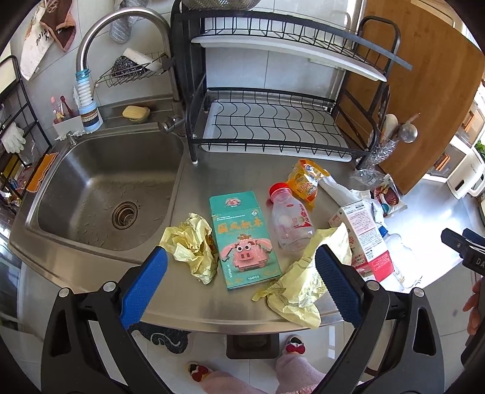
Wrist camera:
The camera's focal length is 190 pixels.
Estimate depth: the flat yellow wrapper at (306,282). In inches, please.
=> Somewhere near 8.2 in.
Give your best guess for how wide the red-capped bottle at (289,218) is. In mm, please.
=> 57 mm or so.
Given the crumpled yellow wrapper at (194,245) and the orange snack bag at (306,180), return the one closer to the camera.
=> It looks like the crumpled yellow wrapper is nearer.
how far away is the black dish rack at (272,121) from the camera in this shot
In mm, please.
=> Depth: 445 mm.
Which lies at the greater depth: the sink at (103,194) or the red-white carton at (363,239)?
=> The farther one is the sink.
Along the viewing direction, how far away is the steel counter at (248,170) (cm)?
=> It's about 40.1 cm away.
